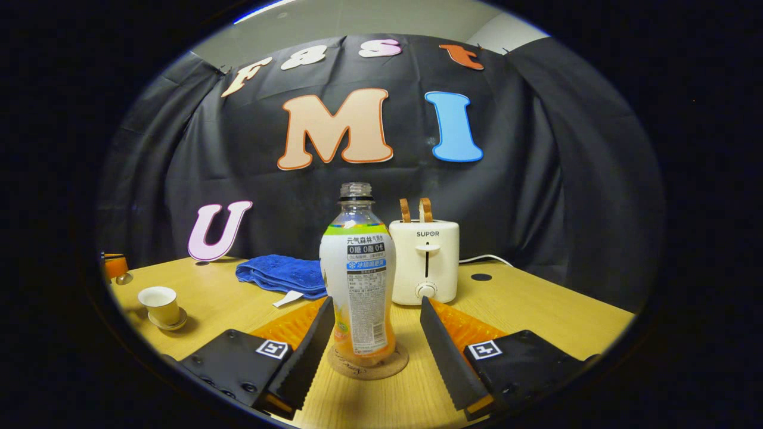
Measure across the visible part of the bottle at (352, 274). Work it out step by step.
Actual size ≈ 5.9 cm
Opposite edges: (322, 274), (394, 274)
Apparent size = 394 - 322 = 72 px
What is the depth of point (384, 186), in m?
0.609
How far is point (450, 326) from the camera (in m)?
0.103
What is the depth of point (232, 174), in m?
0.636
